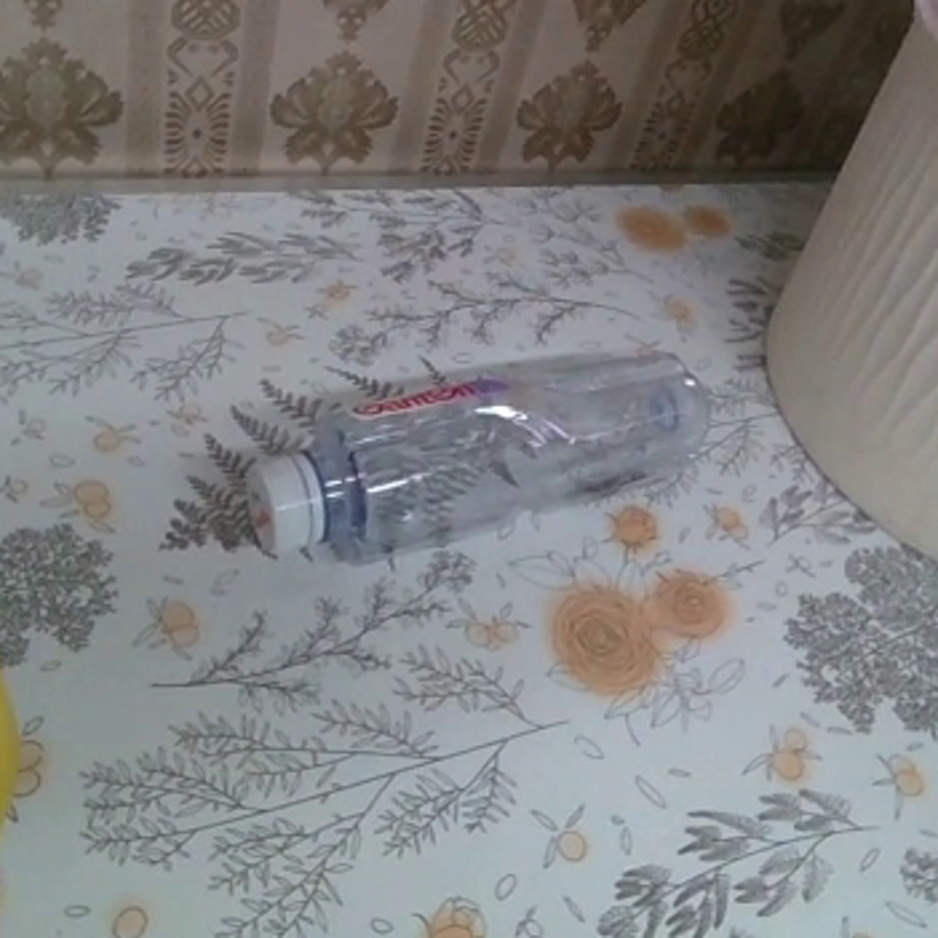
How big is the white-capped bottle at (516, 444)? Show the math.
Actual size ≈ 18.5 cm
Edges: (251, 511), (708, 397)
Size in the image = √((708 − 251)² + (511 − 397)²) = 471 px
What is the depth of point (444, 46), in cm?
54.9
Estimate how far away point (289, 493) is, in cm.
34.8
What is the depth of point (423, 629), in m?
0.37
